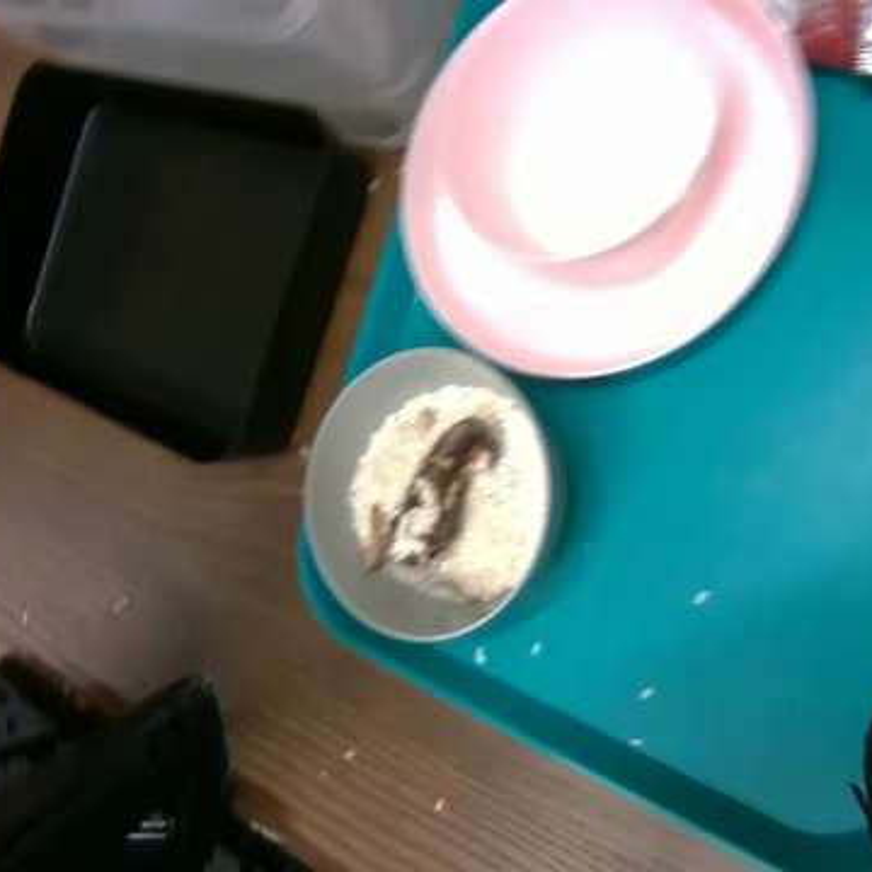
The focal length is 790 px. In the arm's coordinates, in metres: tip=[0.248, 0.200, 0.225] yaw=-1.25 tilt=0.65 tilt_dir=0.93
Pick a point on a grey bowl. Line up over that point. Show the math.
Grey bowl: pixel (391, 606)
Going straight down, the gripper lands at: (783, 573)
Offset right in the image ~ -0.160 m
Offset up in the image ~ -0.018 m
Image right, in the arm's axes = (cos(yaw), sin(yaw)) = (cos(-1.25), sin(-1.25)) = (0.315, -0.949)
Image up, in the arm's axes = (-sin(yaw), cos(yaw)) = (0.949, 0.315)
Move = offset right * image right + offset up * image up = -0.160 * (0.315, -0.949) + (-0.018) * (0.949, 0.315) = (-0.067, 0.146) m
New position = tip + move = (0.248, 0.200) + (-0.067, 0.146) = (0.181, 0.346) m
Distance to move = sqrt((-0.067)**2 + 0.146**2) = 0.161 m
Already lined up (within 0.02 m)? 0.161 >= 0.02, so no
